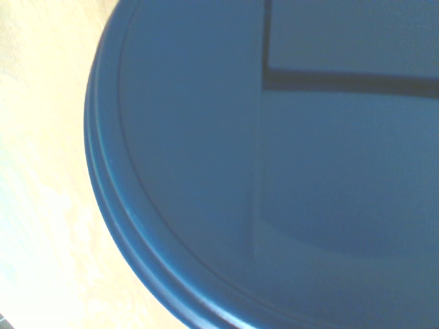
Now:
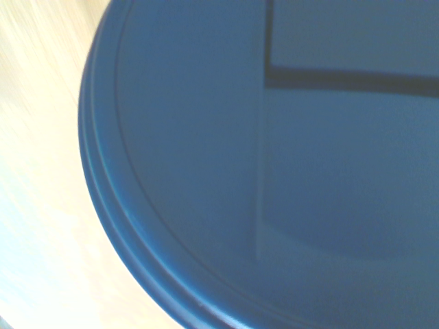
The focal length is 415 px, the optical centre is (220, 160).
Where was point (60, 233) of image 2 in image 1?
[44, 211]
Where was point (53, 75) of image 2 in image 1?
[50, 46]
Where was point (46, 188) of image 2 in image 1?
[33, 164]
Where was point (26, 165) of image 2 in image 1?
[14, 138]
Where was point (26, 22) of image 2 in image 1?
out of view
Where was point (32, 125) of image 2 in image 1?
[23, 97]
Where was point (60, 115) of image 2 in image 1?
[53, 89]
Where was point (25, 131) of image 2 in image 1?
[15, 103]
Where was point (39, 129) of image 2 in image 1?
[30, 101]
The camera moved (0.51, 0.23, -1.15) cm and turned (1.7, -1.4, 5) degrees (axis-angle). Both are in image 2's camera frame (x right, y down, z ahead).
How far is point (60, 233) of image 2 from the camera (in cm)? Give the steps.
Same point in image 1: (44, 211)
Lens distortion: small
With the camera's turn undone = (44, 211) rotated by (-1.7, 1.4, -5) degrees = (61, 238)
Disparity in y = 238 - 233 = 5 px, too small to triangulate
Depth ≈ 41.3 cm
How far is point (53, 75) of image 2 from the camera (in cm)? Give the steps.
Same point in image 1: (50, 46)
Lens distortion: small
With the camera's turn undone = (50, 46) rotated by (-1.7, 1.4, -5) degrees = (54, 75)
Disparity in x = 54 - 53 = 1 px, too small to triangulate
Depth ≈ 31.2 cm
